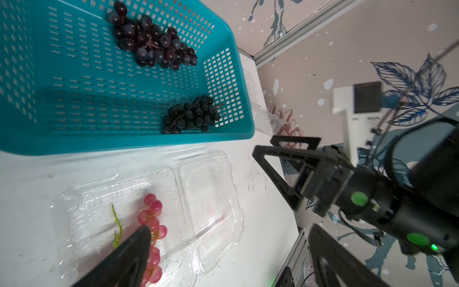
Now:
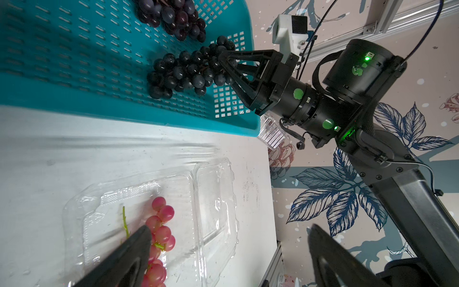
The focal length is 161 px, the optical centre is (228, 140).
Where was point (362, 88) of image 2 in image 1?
moved
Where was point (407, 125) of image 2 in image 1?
[423, 81]
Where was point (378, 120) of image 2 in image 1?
[387, 82]
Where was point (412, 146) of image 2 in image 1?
[432, 102]
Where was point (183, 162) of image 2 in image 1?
[173, 162]
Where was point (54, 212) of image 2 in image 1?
[57, 213]
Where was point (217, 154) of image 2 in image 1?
[211, 149]
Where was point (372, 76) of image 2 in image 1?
moved
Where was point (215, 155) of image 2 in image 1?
[208, 150]
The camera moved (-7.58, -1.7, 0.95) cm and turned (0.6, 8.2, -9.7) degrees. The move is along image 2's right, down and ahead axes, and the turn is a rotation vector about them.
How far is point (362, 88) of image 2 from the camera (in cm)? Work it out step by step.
In image 1: it moved, so can't triangulate
Estimated depth ~ 20.4 cm
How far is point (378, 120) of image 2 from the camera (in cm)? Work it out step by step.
In image 1: (387, 82)
Lens distortion: small
With the camera's turn undone = (387, 82) rotated by (-0.6, -8.2, 9.7) degrees = (353, 113)
Shift in x = 353 - 378 = -25 px
Pixels from centre = 353 - 228 = 125 px
Depth = (focal length * move right - pixels from centre * move ahead) / shift = (161 * (-7.58) - 125 * 0.95) / (-25) = (-1220.38 - 118.75) / (-25) = -1339.13 / (-25) = 53.6 cm
